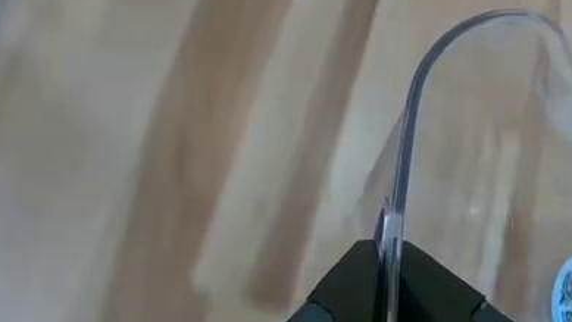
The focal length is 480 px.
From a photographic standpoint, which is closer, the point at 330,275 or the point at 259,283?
the point at 330,275

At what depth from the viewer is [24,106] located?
9.32 inches

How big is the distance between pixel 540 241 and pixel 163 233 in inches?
6.98

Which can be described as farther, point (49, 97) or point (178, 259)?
point (49, 97)

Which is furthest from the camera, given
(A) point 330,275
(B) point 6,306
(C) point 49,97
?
(C) point 49,97

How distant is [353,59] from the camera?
0.244 metres

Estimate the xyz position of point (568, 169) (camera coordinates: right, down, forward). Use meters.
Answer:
(0.143, 0.004, 0.226)

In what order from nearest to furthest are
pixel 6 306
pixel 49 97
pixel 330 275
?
pixel 330 275 < pixel 6 306 < pixel 49 97

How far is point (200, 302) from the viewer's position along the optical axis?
0.693 feet

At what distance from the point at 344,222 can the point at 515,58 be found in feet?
0.423

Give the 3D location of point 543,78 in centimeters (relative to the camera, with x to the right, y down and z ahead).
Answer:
(13.7, -4.4, 24.1)

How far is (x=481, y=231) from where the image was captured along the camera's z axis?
218 mm

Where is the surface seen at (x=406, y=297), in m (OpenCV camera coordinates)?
(0.021, 0.023, 0.079)

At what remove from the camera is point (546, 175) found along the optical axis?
0.226 m

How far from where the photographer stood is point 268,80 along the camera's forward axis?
0.789ft

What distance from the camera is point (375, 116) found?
23.5cm

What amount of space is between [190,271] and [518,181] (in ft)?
0.532

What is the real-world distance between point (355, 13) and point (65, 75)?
0.478ft

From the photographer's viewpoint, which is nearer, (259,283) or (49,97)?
(259,283)

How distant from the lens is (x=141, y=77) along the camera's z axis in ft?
0.790

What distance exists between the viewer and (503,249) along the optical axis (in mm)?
216

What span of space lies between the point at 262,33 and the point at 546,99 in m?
0.152

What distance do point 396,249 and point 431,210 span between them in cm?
13.5
